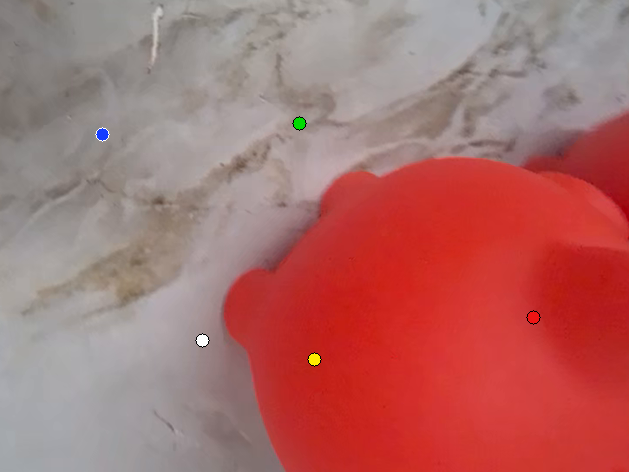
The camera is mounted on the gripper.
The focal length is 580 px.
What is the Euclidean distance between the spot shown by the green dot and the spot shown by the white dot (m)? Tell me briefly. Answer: The distance is about 0.082 m.
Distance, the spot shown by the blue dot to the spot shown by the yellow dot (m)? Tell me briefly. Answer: Somewhere around 0.087 m.
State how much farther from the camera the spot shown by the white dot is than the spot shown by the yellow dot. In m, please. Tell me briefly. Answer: Roughly 0.052 m.
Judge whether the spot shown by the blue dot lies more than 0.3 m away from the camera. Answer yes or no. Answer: No.
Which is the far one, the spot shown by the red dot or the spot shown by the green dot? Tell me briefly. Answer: The spot shown by the green dot, I'd say.
